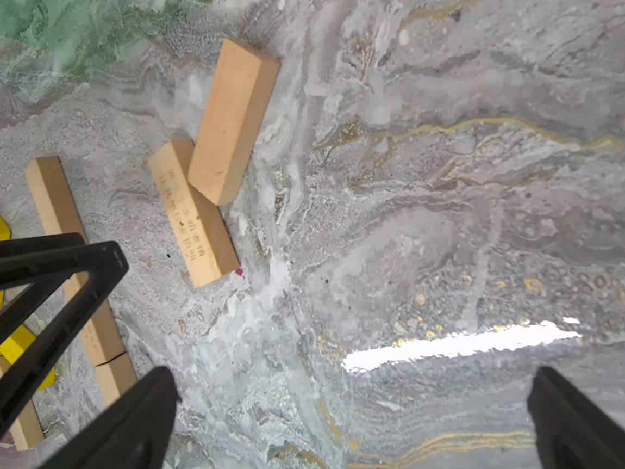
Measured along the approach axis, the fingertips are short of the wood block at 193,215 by 11cm.
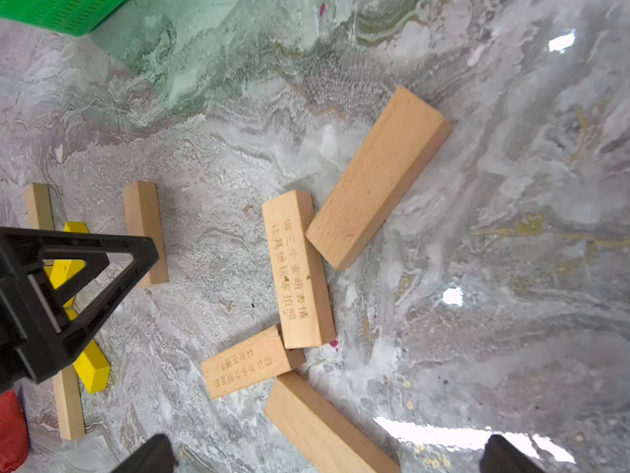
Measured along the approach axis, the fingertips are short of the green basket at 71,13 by 24cm.
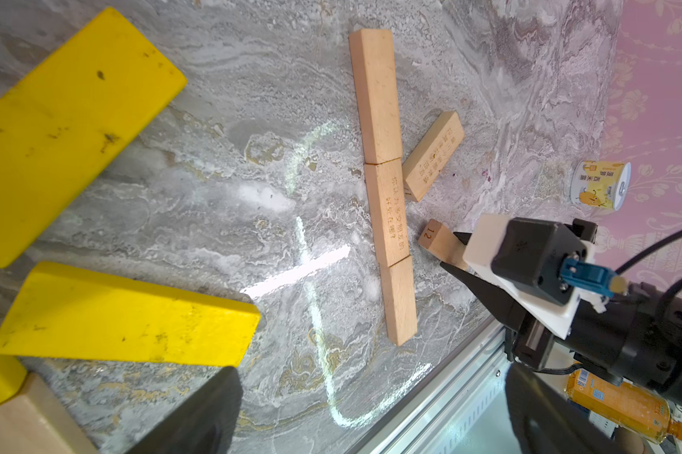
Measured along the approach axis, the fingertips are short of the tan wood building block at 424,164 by 15cm.
